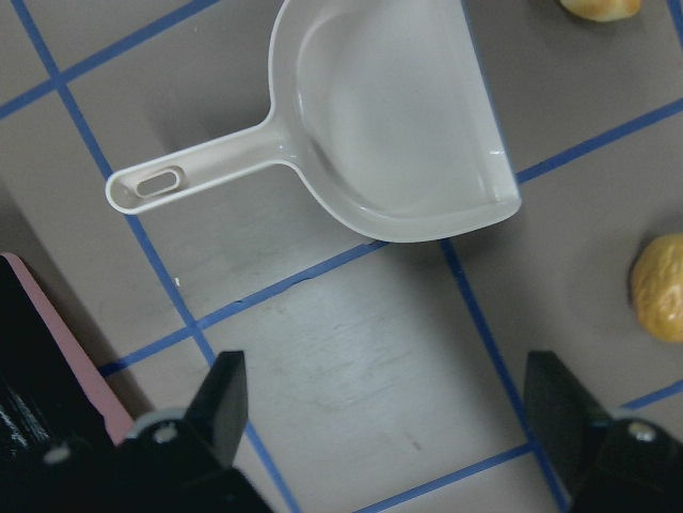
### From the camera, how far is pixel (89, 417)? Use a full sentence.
The z-distance from the camera to pixel (89, 417) is 409 mm.

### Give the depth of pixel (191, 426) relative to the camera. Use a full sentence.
Pixel (191, 426) appears at a camera distance of 100 mm.

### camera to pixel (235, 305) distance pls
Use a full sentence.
Along the camera's viewing axis, pixel (235, 305) is 431 mm out.

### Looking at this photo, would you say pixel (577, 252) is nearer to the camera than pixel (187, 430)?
no

